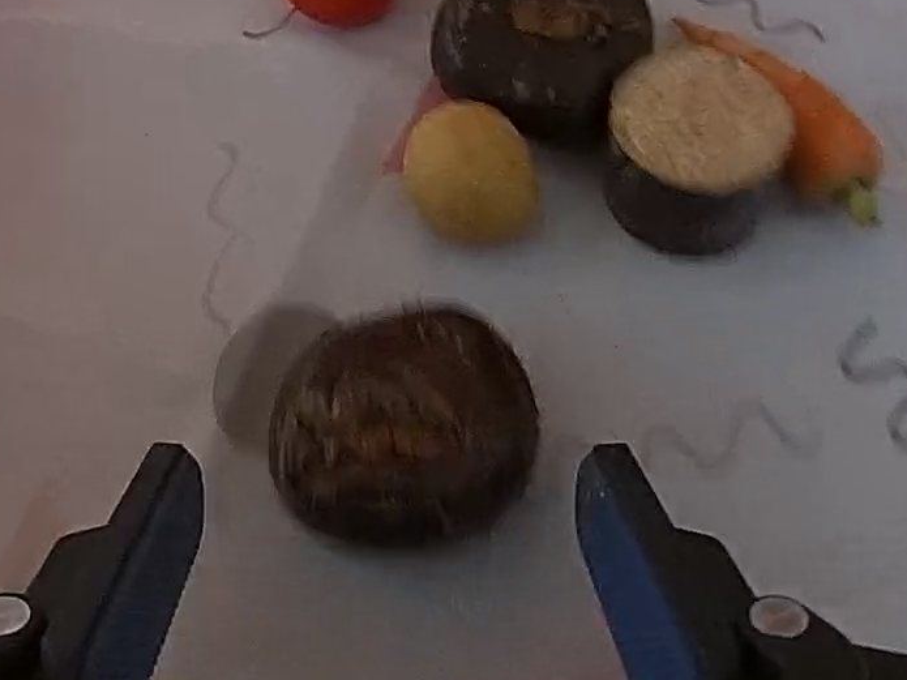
To move the carrot toward the middle of the image, do I slide it right or left?
Answer:
Left.
Mirror the photo across its vertical centre line. From the carrot, which way is the yellow fruit near (473, 171) now, right or left?
Answer:
Right.
